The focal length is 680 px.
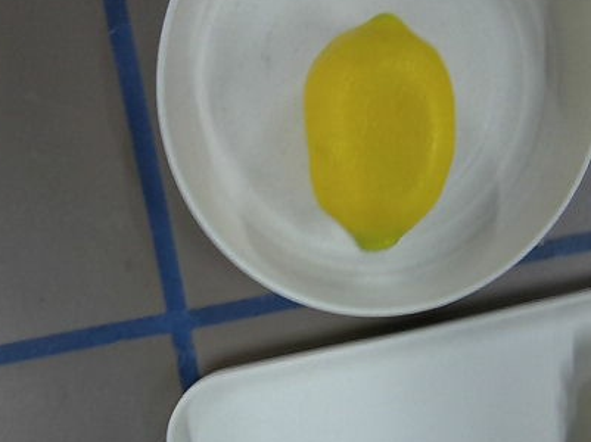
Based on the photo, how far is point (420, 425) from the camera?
0.349 m

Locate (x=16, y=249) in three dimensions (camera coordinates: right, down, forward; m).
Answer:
(-0.129, 0.013, 0.310)

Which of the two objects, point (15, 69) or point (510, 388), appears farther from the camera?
point (510, 388)

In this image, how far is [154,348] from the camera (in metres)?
0.327

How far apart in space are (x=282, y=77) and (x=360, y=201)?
80 millimetres

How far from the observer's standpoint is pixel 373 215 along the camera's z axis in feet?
0.877

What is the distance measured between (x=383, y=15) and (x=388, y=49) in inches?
2.24

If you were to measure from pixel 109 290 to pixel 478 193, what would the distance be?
181mm

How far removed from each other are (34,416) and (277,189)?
16.2 cm

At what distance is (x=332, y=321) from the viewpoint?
340 millimetres

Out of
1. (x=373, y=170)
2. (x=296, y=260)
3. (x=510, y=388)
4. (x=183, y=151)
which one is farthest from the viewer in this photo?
(x=510, y=388)

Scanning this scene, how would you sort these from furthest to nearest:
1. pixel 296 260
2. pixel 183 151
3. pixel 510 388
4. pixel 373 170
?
pixel 510 388 → pixel 296 260 → pixel 183 151 → pixel 373 170

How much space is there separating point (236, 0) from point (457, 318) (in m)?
0.185

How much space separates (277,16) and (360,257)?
11.5 cm

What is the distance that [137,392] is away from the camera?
0.329 metres

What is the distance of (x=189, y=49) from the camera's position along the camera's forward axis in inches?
11.65

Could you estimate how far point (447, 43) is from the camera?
0.322m

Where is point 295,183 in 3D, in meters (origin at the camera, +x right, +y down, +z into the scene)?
(0.000, -0.017, 0.320)

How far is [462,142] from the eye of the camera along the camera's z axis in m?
0.330

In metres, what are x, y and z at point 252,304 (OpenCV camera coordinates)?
(-0.021, 0.041, 0.332)

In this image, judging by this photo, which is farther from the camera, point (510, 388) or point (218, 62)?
point (510, 388)

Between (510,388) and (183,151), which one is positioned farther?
(510,388)

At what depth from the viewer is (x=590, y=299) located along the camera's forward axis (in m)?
0.349
